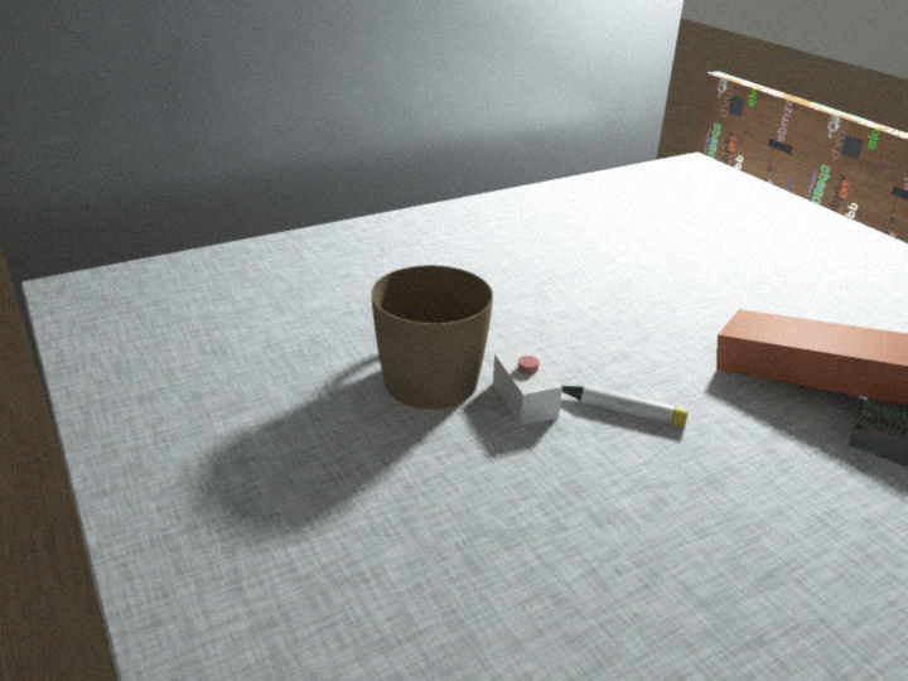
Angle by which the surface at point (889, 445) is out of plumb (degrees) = 0
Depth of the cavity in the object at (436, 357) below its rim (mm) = 81
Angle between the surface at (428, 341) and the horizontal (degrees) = 86
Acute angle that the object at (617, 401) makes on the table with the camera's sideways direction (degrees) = 21
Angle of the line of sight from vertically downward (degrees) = 58
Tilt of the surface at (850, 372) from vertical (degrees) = 0
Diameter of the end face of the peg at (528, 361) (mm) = 17
